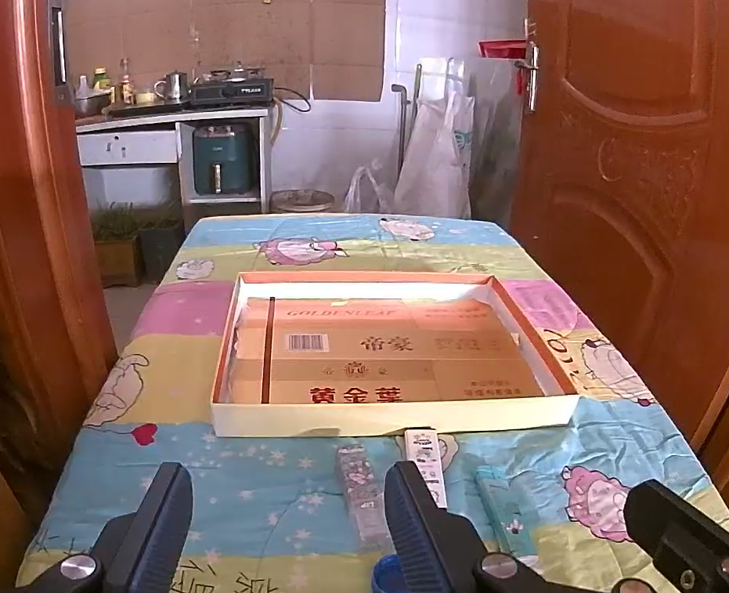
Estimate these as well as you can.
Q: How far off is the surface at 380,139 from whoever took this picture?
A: 221.4 cm
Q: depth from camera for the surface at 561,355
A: 48.6 cm
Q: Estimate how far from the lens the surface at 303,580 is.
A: 24.4 cm
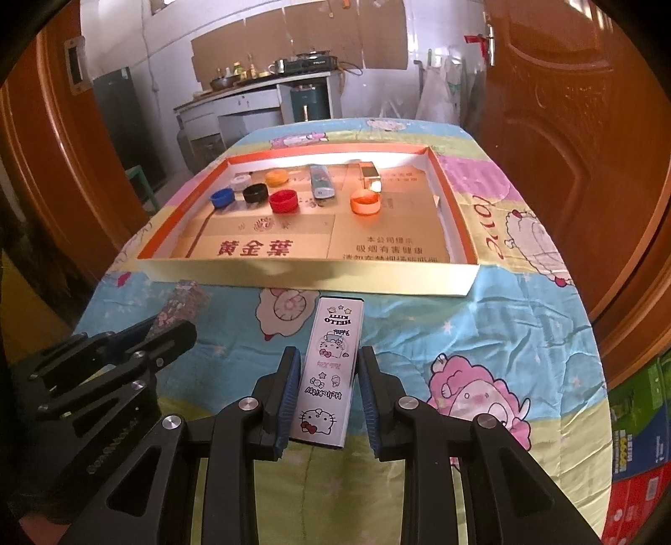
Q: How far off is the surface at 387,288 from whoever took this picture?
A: 17.9 cm
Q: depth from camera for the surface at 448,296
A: 17.6 cm
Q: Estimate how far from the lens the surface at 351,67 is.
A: 139.5 cm
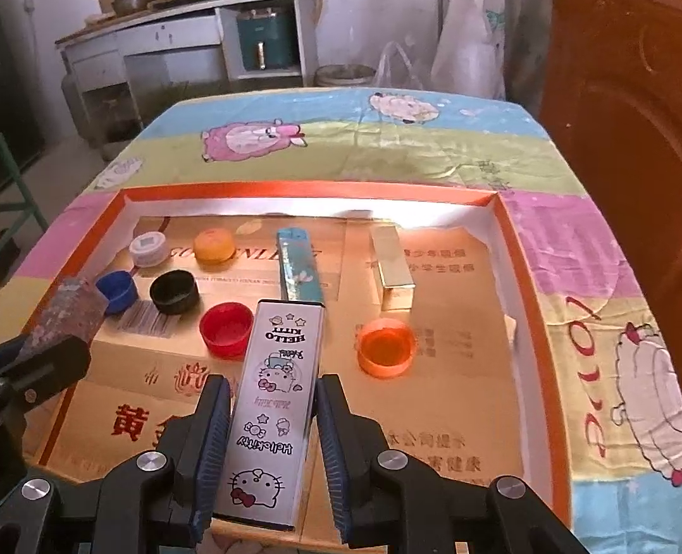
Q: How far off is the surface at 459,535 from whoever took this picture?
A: 6.7 cm
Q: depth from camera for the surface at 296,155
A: 37.2 cm
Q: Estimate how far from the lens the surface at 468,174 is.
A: 34.9 cm
